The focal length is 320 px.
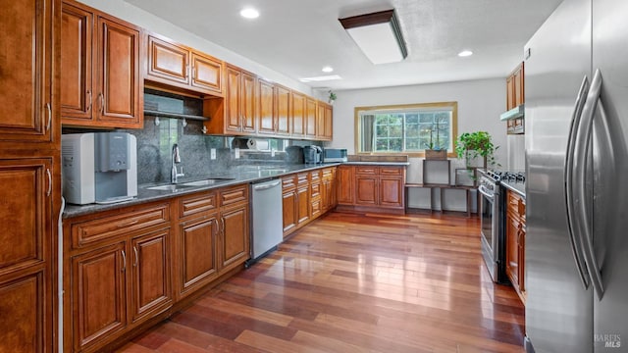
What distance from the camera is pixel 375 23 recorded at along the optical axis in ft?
9.37

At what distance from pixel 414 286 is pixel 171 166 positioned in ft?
8.08

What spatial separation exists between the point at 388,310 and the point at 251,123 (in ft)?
8.23

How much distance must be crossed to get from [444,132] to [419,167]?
0.77 metres

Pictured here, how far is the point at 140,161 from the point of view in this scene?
2.77 meters

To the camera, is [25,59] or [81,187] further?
[81,187]

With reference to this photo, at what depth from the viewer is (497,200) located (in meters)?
2.76

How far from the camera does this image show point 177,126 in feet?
10.3

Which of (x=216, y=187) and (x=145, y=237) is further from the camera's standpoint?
(x=216, y=187)

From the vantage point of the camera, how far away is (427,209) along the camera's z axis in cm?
590

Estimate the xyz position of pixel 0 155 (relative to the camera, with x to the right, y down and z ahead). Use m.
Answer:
(-1.27, -0.09, 1.31)

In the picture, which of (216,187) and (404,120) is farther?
(404,120)

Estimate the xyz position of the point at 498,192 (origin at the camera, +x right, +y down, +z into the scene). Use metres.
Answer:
(1.59, 0.14, 2.77)

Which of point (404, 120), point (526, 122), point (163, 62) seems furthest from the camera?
point (404, 120)

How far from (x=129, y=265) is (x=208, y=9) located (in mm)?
2133

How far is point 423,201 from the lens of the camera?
594cm

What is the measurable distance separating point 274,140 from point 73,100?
10.3ft

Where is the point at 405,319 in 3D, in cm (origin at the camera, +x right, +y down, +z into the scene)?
(63, 97, 219)

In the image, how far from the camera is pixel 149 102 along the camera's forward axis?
2.79 metres

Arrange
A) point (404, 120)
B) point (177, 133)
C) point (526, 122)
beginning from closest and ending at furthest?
1. point (526, 122)
2. point (177, 133)
3. point (404, 120)

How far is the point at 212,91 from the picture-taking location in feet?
10.3

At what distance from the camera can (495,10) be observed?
2.80 metres

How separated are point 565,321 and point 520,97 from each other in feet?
11.3
